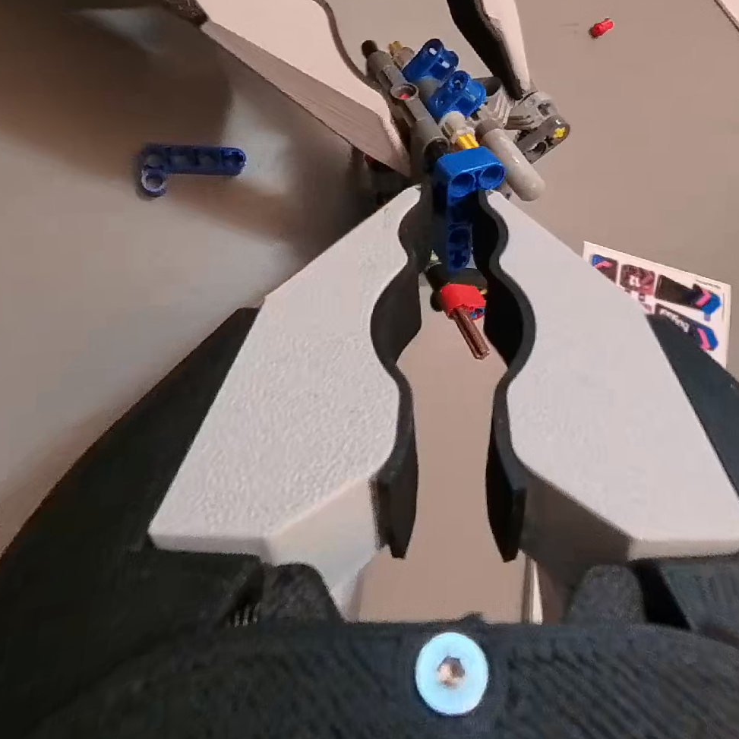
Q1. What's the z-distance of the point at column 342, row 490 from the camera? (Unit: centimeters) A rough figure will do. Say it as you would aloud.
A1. seven centimetres

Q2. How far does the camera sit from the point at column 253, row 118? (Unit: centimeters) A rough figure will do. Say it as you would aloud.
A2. twenty-one centimetres

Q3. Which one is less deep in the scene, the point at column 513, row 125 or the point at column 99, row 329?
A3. the point at column 513, row 125

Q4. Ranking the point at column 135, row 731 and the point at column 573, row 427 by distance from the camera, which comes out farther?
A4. the point at column 573, row 427

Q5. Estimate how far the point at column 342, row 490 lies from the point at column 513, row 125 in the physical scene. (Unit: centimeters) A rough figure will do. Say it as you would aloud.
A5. thirteen centimetres

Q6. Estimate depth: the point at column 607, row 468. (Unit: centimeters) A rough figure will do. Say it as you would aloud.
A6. seven centimetres

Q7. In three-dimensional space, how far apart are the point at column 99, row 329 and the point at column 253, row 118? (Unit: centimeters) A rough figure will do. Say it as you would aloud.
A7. eight centimetres

